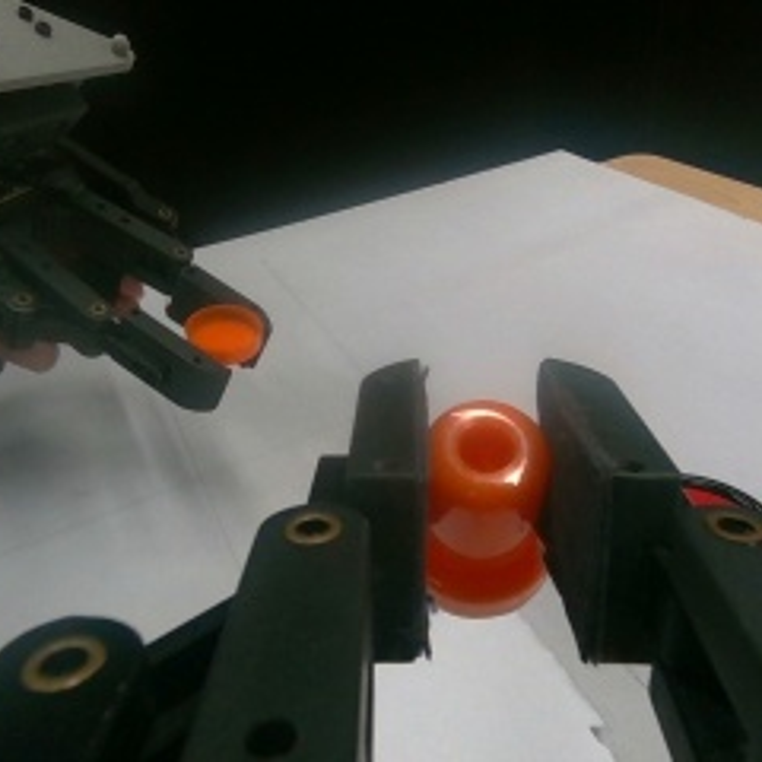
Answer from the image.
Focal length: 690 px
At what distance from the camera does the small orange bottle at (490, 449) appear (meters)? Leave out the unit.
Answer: 0.087
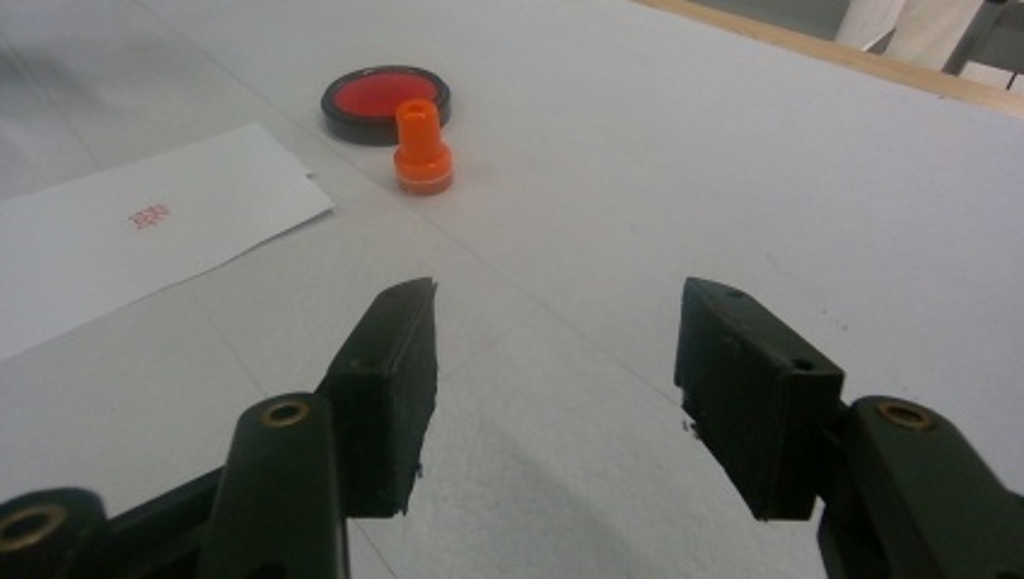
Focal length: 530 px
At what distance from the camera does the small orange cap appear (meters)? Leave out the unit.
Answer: 0.228
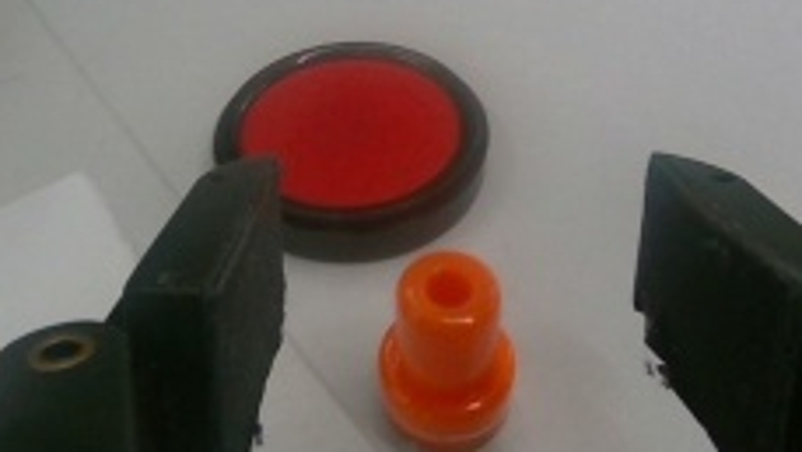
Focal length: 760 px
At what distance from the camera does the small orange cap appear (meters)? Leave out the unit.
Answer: 0.128
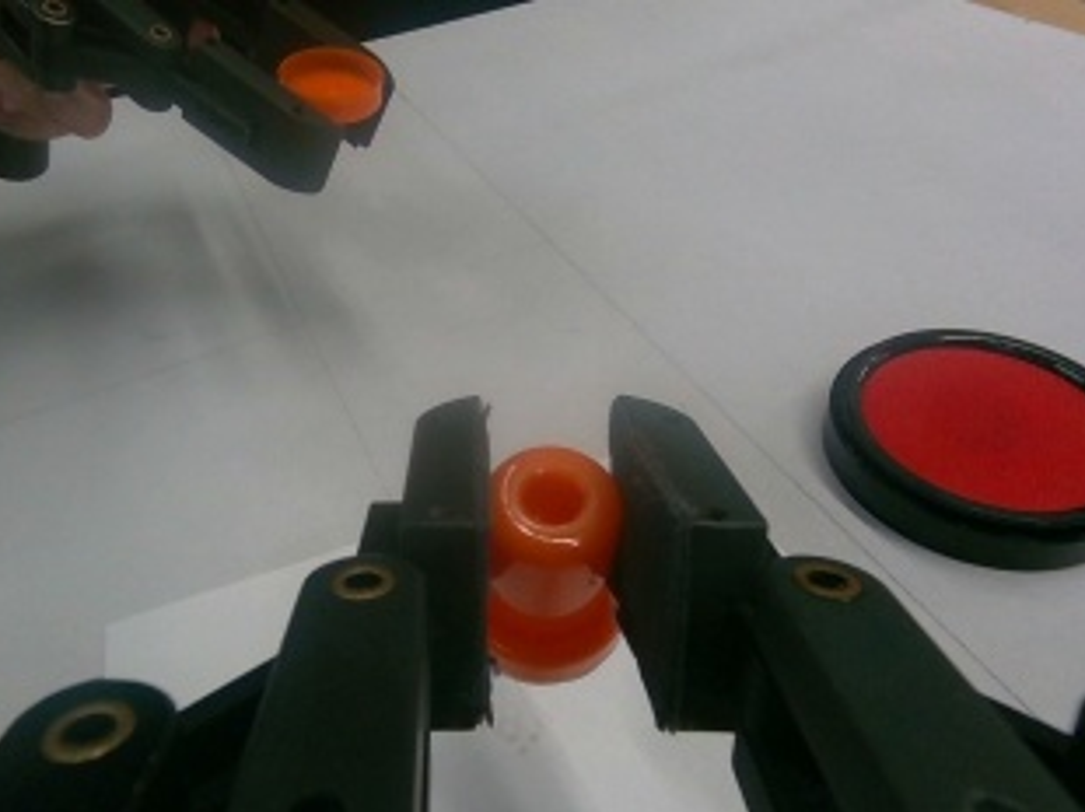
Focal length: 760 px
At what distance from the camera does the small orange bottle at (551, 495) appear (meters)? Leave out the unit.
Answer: 0.085
